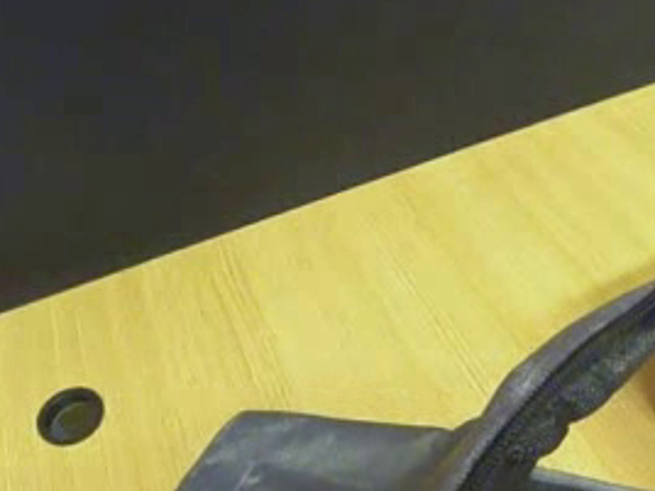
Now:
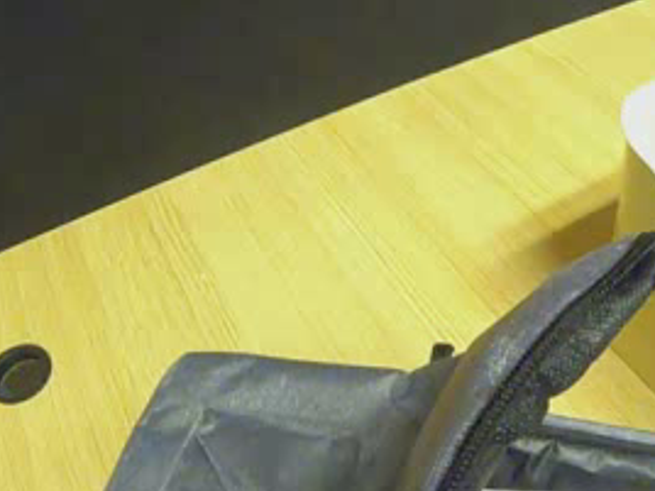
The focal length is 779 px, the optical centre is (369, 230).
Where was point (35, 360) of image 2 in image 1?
[88, 403]
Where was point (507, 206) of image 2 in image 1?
[569, 277]
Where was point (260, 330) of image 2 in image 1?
[314, 391]
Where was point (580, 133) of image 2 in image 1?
[648, 205]
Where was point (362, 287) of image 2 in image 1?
[418, 352]
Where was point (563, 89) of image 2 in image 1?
[633, 157]
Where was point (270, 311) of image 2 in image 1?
[323, 369]
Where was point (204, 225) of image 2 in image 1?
[264, 277]
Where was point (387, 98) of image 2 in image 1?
[456, 156]
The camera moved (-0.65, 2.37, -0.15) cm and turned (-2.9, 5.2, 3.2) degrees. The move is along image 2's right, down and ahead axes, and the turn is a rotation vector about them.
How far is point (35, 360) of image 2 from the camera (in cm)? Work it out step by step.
Same point in image 1: (88, 403)
Lens distortion: too large to triangulate
Estimated depth ≈ 55.4 cm
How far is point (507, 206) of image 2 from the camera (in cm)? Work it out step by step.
Same point in image 1: (569, 277)
Lens distortion: too large to triangulate
Estimated depth ≈ 61.1 cm
